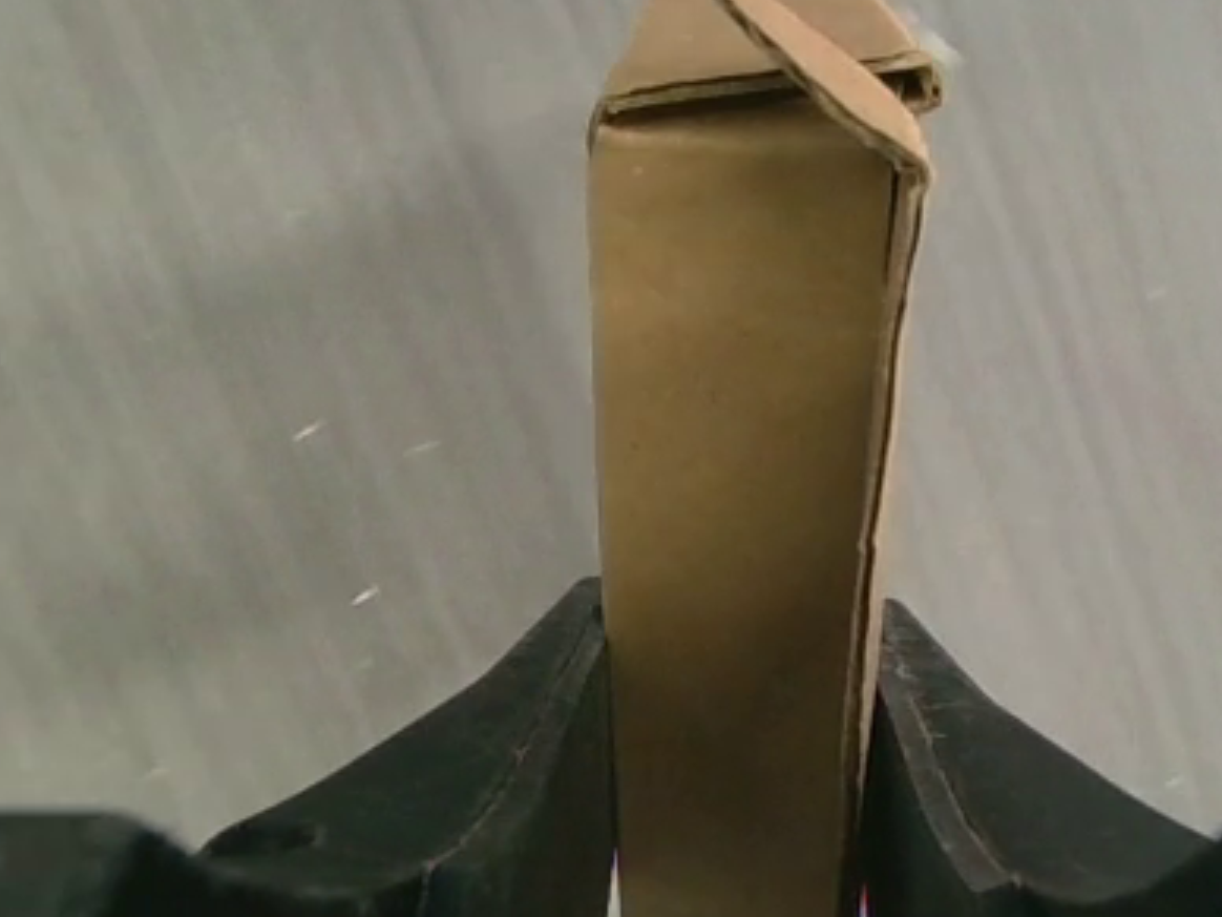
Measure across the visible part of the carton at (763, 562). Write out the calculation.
Physical span ≈ 2.5 cm
Edge pixels: (603, 548), (873, 573)
Apparent span = √((873 - 603)² + (573 - 548)²) = 271 px
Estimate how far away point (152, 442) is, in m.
0.23
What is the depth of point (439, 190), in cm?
26.0
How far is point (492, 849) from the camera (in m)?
0.07
